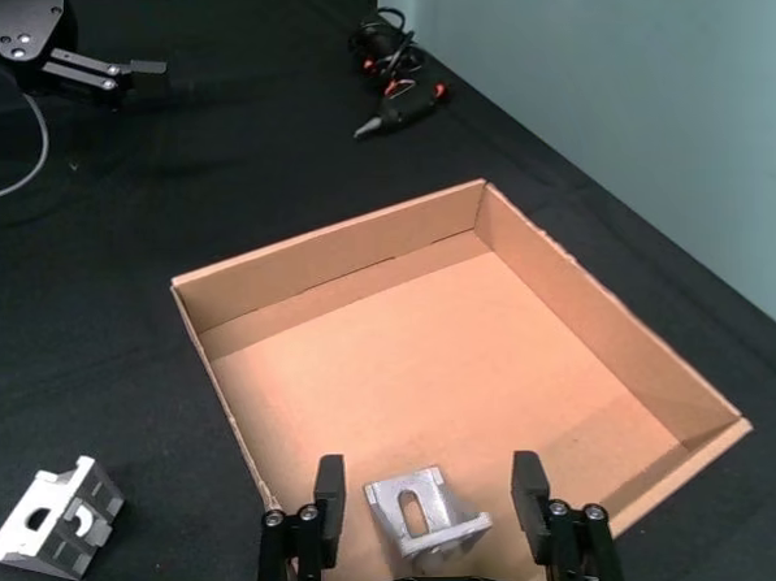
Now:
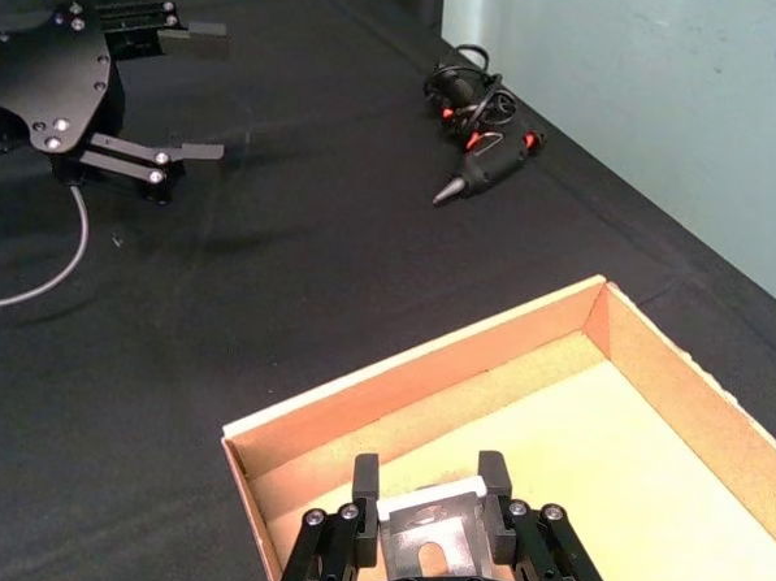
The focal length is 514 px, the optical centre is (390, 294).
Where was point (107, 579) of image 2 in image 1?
[79, 402]
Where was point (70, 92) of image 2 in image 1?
[31, 14]
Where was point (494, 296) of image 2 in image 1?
hidden
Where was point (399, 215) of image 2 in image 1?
[326, 148]
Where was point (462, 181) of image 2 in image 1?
[379, 119]
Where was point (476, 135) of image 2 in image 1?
[392, 83]
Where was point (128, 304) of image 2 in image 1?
[87, 214]
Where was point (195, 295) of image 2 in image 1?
[147, 207]
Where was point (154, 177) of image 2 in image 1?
[107, 85]
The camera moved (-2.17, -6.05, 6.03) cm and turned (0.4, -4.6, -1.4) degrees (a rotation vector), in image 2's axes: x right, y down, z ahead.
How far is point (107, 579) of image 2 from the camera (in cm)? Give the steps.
Match in image 1: (79, 402)
Lens distortion: small
With the camera's turn undone = (79, 402) rotated by (-0.4, 4.6, 1.4) degrees = (130, 394)
Shift in y = 394 − 579 = -185 px
Pixels from centre = 394 − 294 = 100 px
Depth = (focal length × move down − pixels from centre × move ahead) / shift = (514 × (-6.05) − 100 × 6.03) / (-185) = (-3109.7 − 603) / (-185) = -3712.7 / (-185) = 20.1 cm
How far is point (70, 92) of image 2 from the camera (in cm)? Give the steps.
Match in image 1: (31, 14)
Lens distortion: small
With the camera's turn undone = (31, 14) rotated by (-0.4, 4.6, 1.4) degrees = (97, 25)
Shift in y = 25 − 92 = -67 px
Pixels from centre = 25 − 294 = -269 px
Depth = (focal length × move down − pixels from centre × move ahead) / shift = (514 × (-6.05) − (-269) × 6.03) / (-67) = (-3109.7 − (-1622.07)) / (-67) = -1487.63 / (-67) = 22.2 cm
